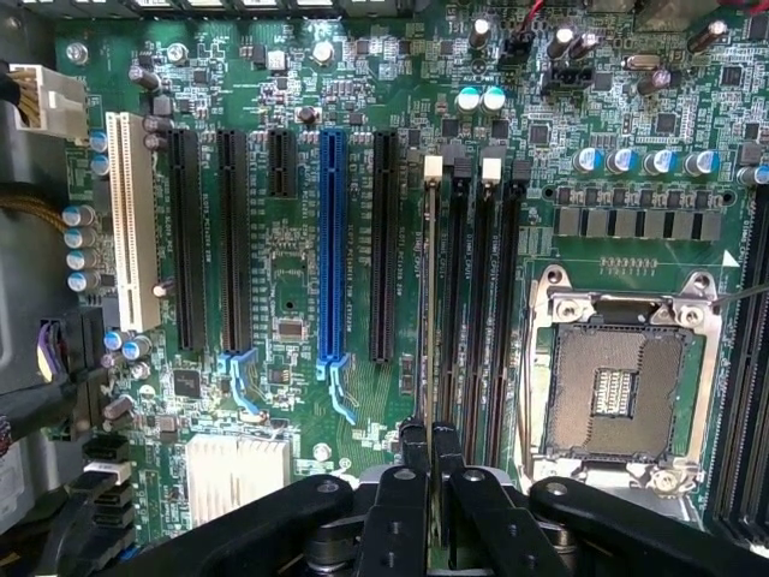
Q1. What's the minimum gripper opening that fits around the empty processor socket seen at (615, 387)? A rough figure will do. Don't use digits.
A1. Forty-nine millimetres

